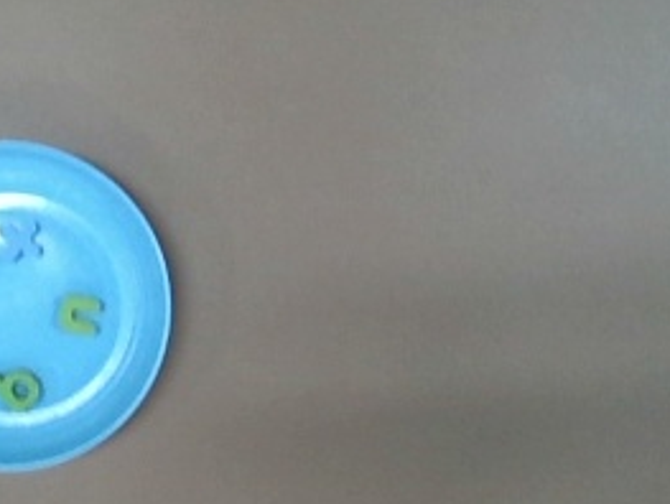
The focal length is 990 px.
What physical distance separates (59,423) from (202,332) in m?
0.105

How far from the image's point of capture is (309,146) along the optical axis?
62.3 centimetres

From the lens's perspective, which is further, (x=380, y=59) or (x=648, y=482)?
(x=648, y=482)

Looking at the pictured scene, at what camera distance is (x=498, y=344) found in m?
0.650

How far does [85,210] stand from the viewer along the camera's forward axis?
58.9cm

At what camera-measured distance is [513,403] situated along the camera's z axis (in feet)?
2.144

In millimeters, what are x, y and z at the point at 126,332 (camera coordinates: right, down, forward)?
(-129, 49, 597)

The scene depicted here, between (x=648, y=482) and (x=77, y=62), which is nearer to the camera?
(x=77, y=62)

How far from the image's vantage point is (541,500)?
660 mm

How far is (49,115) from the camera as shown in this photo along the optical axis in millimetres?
593

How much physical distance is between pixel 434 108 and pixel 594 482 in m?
0.260

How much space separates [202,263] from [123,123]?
100 mm

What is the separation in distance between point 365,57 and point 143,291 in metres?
0.200

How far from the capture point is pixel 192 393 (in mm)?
616

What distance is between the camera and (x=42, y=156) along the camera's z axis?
570 mm

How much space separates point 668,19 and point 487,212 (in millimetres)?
166

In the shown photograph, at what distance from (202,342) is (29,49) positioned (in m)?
0.212

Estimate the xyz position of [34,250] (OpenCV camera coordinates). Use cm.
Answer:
(-18.5, -0.1, 58.9)

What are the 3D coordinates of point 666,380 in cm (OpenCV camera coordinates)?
(20.6, 8.2, 67.1)

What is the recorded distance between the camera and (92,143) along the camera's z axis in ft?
1.963
